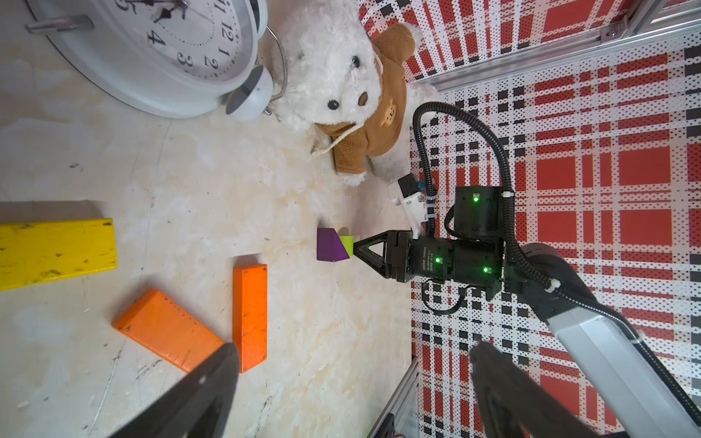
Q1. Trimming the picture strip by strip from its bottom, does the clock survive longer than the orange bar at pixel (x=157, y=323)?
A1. Yes.

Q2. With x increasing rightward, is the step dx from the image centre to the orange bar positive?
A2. No.

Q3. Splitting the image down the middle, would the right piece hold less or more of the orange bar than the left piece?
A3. Less.

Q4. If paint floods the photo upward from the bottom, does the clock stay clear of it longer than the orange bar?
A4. Yes.

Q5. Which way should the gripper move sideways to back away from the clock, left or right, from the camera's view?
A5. Right.

